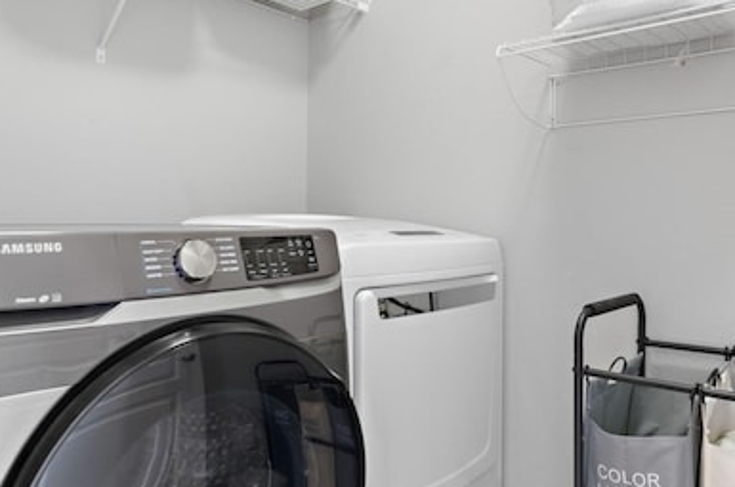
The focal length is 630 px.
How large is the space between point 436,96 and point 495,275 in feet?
1.95

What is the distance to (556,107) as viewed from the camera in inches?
65.2

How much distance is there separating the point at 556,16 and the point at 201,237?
0.94 meters

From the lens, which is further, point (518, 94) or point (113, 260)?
point (518, 94)

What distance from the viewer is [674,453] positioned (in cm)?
116

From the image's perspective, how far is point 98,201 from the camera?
5.63ft

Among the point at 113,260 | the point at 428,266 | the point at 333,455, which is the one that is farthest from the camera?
the point at 428,266

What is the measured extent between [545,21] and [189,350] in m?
1.29

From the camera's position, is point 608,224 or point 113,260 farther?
point 608,224

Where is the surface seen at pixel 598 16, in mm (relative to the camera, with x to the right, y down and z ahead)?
(487, -479, 1284)

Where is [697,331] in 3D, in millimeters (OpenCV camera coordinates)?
(773, 204, 1443)

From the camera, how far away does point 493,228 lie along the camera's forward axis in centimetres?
179

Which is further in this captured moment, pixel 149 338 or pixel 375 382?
pixel 375 382

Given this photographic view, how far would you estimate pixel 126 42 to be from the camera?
1.75m

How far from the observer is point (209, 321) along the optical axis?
96cm

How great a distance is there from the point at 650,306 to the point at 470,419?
521mm

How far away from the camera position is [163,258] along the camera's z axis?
0.94m

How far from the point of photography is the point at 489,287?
1.69 meters

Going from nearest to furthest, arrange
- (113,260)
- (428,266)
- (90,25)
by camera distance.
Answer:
(113,260) < (428,266) < (90,25)

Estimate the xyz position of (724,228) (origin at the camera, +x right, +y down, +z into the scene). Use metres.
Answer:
(0.82, -0.04, 1.40)

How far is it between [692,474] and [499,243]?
0.78 meters

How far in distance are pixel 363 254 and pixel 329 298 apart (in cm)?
13

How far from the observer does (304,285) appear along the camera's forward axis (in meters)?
1.13
